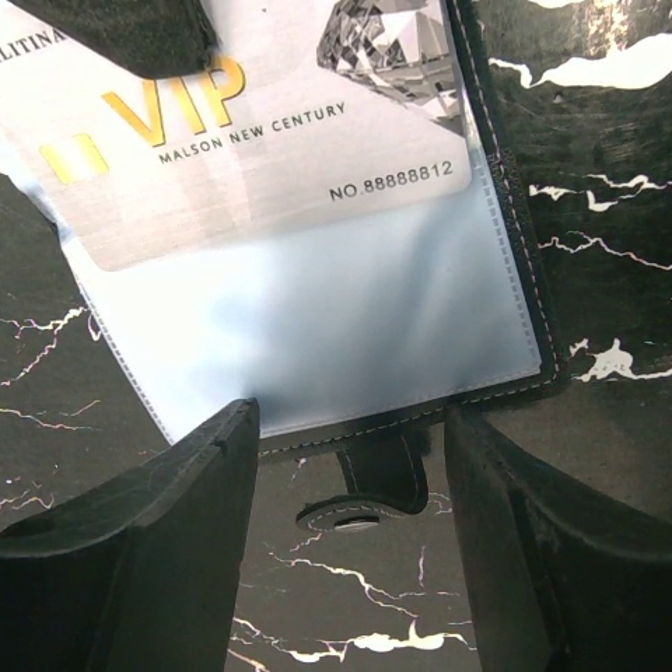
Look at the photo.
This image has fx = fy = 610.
> Could you estimate how far the thin card at [308, 136] is from the fingertips of the gripper? I need it in centimeters.
7
